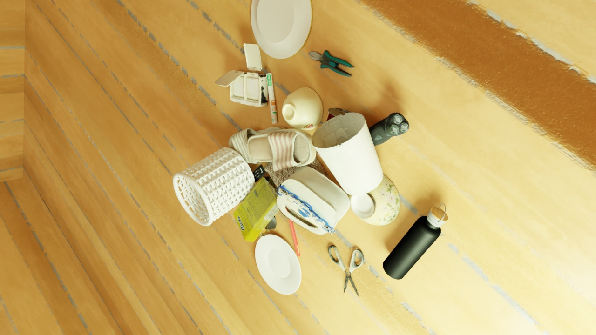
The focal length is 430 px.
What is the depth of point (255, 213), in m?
1.30
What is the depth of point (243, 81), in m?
1.21
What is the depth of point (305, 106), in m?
1.12
